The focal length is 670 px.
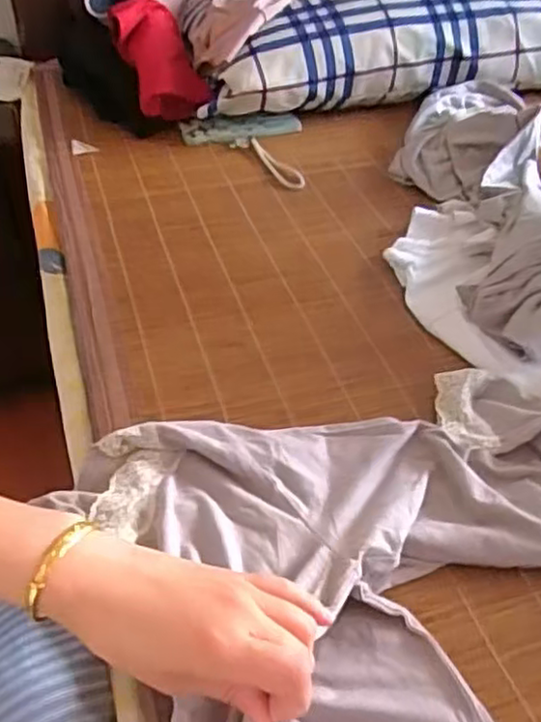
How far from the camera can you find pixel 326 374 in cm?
59.1

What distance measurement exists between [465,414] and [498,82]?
65.5 centimetres

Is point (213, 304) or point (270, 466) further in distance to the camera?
point (213, 304)

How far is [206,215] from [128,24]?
32.5 cm

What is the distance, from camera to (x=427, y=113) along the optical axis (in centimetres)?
92.9

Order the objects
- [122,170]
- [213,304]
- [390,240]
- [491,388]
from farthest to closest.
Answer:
[122,170], [390,240], [213,304], [491,388]

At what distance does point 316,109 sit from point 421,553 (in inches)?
27.63

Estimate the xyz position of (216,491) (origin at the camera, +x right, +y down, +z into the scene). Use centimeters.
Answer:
(-3.9, 9.4, 48.6)

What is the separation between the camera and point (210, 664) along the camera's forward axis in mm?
309

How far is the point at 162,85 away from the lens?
890mm

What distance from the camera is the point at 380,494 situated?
18.93 inches

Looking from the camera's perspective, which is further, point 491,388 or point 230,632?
point 491,388

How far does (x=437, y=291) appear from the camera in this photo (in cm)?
66.5

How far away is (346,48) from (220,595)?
0.795 m

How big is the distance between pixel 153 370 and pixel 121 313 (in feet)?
0.279

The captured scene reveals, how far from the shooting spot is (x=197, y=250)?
73.7cm

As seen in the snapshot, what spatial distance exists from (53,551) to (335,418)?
28.2 cm

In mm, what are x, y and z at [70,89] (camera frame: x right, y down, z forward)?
(-286, -387, 979)

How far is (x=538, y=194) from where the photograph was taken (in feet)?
2.358

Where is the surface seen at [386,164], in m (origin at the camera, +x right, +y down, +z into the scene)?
(0.153, -0.256, 0.883)

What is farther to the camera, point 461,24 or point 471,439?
point 461,24

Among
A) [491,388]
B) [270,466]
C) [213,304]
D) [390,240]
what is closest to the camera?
[270,466]

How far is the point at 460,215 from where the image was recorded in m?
0.754
